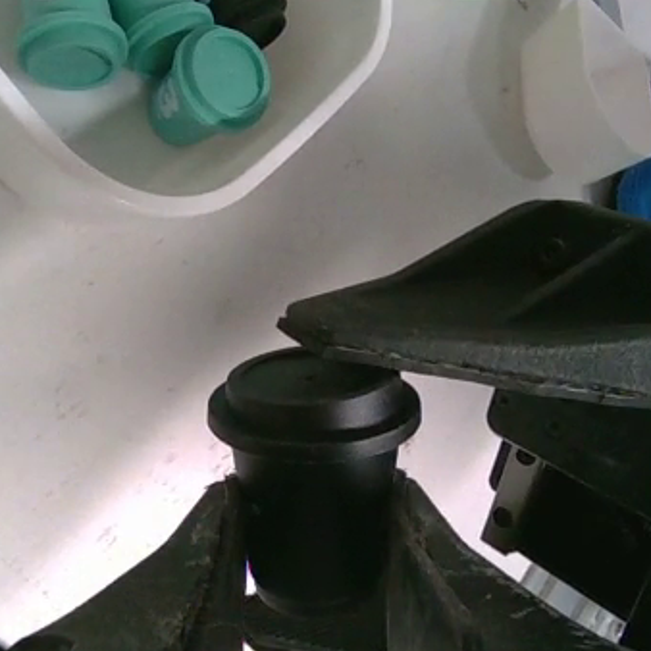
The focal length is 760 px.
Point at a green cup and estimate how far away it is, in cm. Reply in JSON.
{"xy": [72, 43], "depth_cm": 23.9}
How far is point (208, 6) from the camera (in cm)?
28.1
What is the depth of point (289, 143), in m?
0.246
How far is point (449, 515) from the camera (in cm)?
36.5
